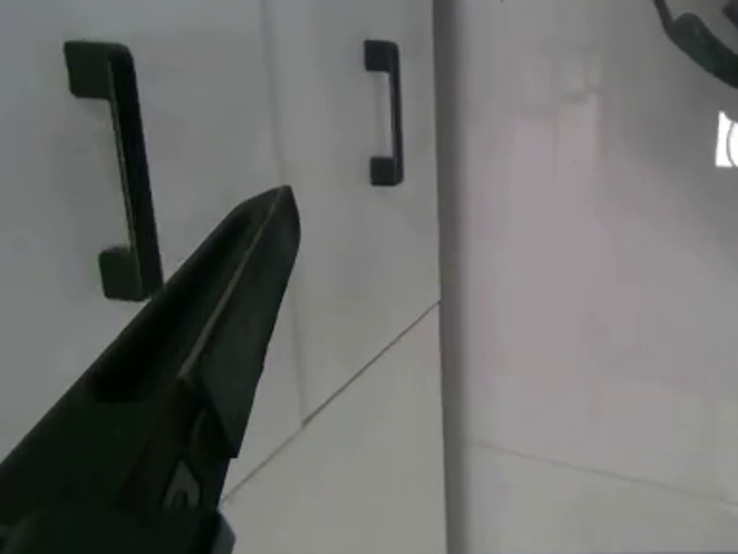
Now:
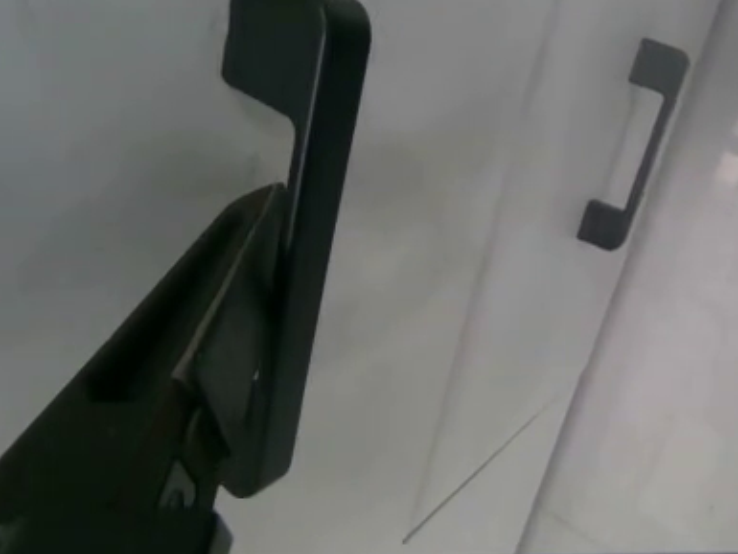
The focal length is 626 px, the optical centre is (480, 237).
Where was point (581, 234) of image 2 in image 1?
[373, 181]
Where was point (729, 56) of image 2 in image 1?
[478, 42]
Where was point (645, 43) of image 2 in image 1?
[366, 42]
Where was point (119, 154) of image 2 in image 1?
[27, 132]
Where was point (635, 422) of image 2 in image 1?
[509, 340]
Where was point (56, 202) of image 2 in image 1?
[3, 155]
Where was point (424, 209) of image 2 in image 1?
[219, 161]
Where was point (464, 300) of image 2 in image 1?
hidden
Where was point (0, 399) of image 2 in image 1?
out of view
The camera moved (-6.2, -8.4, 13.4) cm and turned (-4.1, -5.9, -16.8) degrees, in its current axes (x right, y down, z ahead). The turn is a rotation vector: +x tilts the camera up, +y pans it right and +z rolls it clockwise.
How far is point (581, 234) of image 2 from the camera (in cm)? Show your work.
Same point in image 1: (373, 181)
Lens distortion: small
With the camera's turn undone = (373, 181) rotated by (4.1, 5.9, 16.8) degrees = (464, 118)
Parallax in x = 464 - 581 = -117 px
Pixels from centre = 464 - 480 = -16 px
Depth = (focal length * move right - pixels from centre * move ahead) / parallax = (626 * (-6.2) - (-16) * 13.4) / (-117) = (-3881.2 - (-214.4)) / (-117) = -3666.8 / (-117) = 31.3 cm
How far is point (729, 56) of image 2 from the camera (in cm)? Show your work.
Same point in image 1: (478, 42)
Lens distortion: small
With the camera's turn undone = (478, 42) rotated by (4.1, 5.9, 16.8) degrees = (608, 8)
Parallax in x = 608 - 729 = -121 px
Pixels from centre = 608 - 480 = 128 px
Depth = (focal length * move right - pixels from centre * move ahead) / parallax = (626 * (-6.2) - 128 * 13.4) / (-121) = (-3881.2 - 1715.2) / (-121) = -5596.4 / (-121) = 46.3 cm
